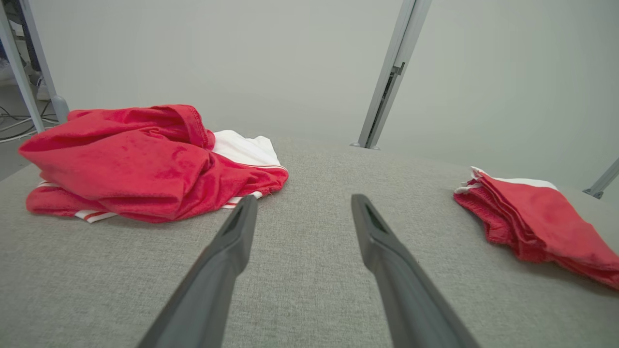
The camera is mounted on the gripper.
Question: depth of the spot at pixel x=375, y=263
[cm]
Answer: About 7.7 cm from the camera.

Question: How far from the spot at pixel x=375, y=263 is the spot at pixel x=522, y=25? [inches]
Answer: I'd say 34.7 in.

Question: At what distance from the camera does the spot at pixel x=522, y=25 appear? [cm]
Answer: About 61.5 cm from the camera.

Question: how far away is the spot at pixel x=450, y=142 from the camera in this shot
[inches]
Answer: Its depth is about 31.7 in.

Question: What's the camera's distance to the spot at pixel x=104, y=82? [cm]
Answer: Depth: 68.5 cm.

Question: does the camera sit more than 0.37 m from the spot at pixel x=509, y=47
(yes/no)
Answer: Yes.

